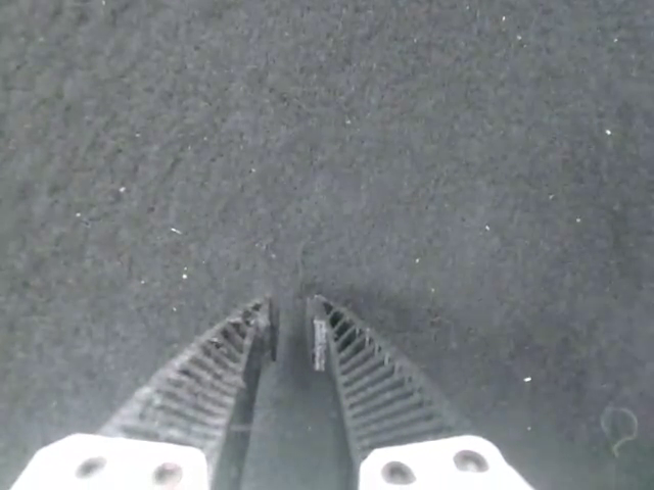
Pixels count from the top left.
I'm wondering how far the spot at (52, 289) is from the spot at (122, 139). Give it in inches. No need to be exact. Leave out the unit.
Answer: 2
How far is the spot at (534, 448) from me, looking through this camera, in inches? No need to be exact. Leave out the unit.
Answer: 6
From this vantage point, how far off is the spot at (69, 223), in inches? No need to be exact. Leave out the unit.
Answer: 6
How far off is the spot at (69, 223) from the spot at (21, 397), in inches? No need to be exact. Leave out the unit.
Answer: 2
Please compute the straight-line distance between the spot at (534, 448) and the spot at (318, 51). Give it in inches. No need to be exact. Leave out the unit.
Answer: 6
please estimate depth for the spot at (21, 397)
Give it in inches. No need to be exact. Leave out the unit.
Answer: 6
